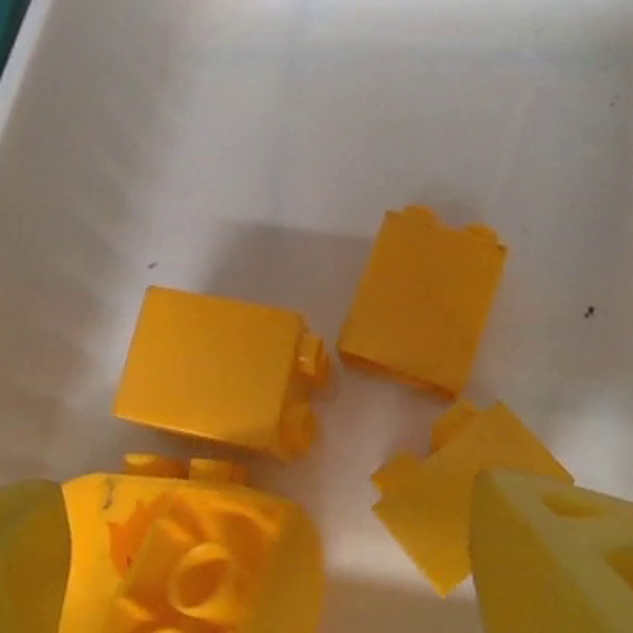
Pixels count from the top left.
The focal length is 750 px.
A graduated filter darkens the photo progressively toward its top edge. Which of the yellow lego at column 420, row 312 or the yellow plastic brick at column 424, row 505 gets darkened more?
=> the yellow lego
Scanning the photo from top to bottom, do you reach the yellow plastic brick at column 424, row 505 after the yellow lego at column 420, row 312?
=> yes
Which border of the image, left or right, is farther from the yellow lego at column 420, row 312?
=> left
